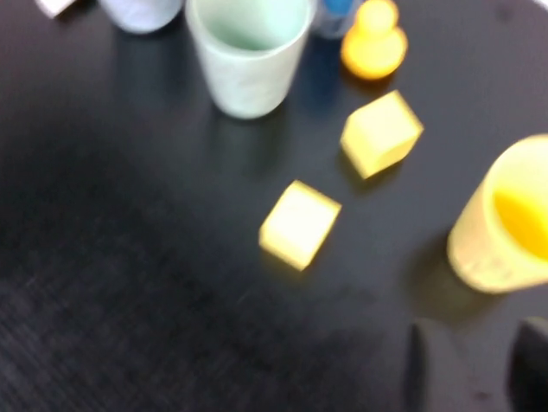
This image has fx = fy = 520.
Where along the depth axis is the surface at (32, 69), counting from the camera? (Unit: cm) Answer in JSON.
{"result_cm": 40.5}

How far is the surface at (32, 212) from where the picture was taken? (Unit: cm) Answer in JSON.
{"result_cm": 36.2}

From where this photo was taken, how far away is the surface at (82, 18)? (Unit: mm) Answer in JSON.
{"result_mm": 426}

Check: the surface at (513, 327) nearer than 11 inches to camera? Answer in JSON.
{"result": false}

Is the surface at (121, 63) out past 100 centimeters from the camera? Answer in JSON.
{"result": false}

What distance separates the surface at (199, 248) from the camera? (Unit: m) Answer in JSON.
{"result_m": 0.359}

